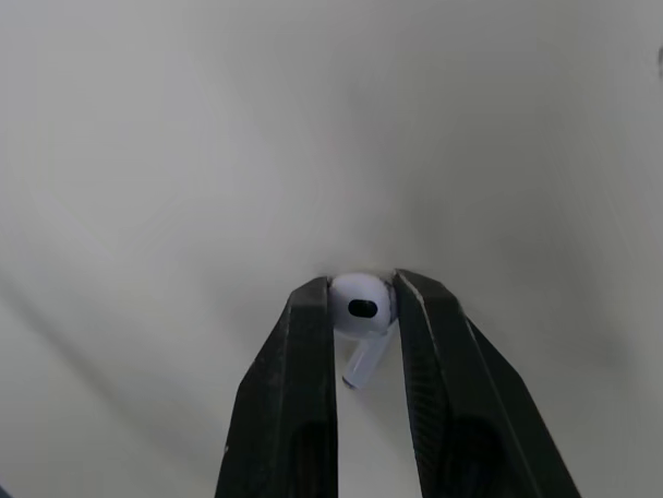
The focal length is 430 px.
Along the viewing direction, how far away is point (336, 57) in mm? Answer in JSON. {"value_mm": 81}
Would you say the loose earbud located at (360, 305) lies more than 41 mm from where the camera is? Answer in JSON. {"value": true}
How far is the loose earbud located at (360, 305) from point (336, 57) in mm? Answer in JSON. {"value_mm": 51}
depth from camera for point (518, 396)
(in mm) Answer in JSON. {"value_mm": 65}
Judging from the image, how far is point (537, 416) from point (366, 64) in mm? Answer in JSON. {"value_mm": 67}
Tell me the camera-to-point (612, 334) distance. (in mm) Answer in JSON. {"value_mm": 94}
